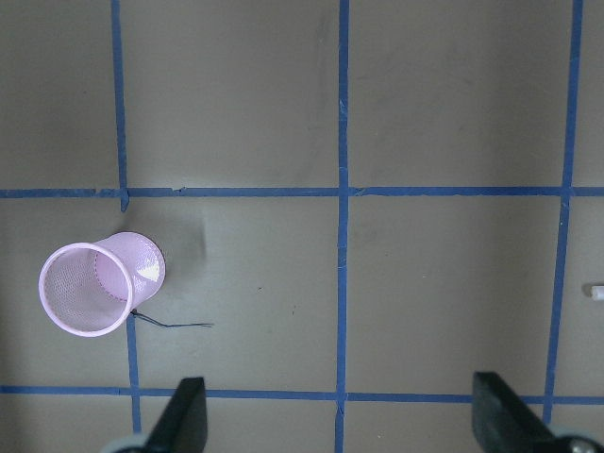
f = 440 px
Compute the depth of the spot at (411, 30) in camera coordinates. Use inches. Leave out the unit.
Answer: 18.0
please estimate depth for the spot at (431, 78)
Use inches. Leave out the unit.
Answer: 18.2
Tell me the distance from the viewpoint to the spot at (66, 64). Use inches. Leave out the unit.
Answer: 18.9
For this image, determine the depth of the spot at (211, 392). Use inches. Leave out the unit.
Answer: 20.6
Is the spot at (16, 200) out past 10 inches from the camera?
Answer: yes
